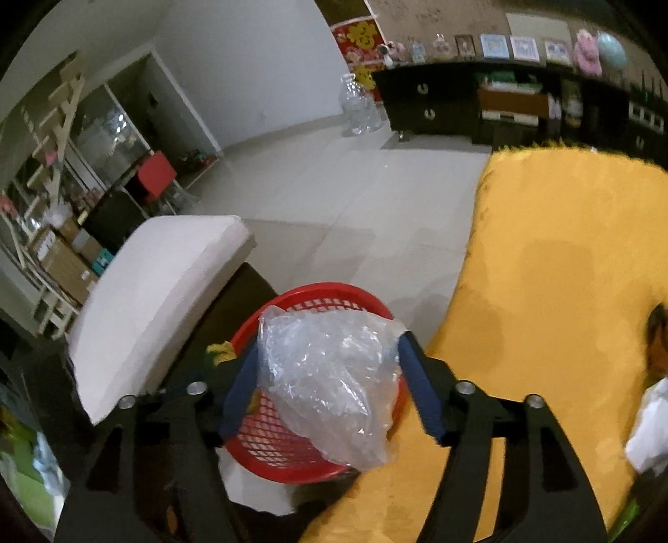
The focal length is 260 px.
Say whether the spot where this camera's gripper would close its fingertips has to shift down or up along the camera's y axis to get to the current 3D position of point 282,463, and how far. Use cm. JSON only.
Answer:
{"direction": "down", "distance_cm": 14.0}

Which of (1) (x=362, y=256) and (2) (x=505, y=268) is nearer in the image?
(2) (x=505, y=268)

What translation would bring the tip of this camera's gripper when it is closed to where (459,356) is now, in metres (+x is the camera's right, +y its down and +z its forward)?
(0.103, 0.031, 0.056)

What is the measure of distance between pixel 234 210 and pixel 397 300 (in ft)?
4.388

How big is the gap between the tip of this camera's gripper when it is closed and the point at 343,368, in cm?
2.2

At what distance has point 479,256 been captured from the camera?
0.234 metres

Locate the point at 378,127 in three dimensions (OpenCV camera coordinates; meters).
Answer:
(0.314, -1.000, 1.527)

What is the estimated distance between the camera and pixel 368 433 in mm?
102

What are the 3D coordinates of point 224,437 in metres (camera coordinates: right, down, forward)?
(-0.032, 0.049, 0.061)

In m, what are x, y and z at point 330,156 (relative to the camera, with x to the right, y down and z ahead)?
(-0.009, -0.745, 1.507)

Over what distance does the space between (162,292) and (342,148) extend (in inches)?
56.97

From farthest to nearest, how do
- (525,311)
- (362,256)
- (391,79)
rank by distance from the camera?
(391,79) → (362,256) → (525,311)

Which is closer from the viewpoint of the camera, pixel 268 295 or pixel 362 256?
pixel 268 295

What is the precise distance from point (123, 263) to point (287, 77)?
198.2 cm

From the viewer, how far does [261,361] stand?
0.363 ft

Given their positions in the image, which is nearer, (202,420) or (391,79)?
(202,420)

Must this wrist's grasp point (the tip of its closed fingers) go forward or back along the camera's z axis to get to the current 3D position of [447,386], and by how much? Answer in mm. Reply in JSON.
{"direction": "back", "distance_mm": 53}

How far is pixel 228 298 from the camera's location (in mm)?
515

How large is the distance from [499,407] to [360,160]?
1427mm

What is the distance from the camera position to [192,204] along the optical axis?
2255mm

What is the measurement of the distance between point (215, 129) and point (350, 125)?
2278 millimetres

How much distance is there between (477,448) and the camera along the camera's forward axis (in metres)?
0.047

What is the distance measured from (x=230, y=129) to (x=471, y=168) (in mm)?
2890

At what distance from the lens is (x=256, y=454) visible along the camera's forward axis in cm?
19.7

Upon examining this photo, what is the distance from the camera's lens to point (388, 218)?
934mm

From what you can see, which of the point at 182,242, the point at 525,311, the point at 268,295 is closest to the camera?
the point at 525,311

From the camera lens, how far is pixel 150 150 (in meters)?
2.375
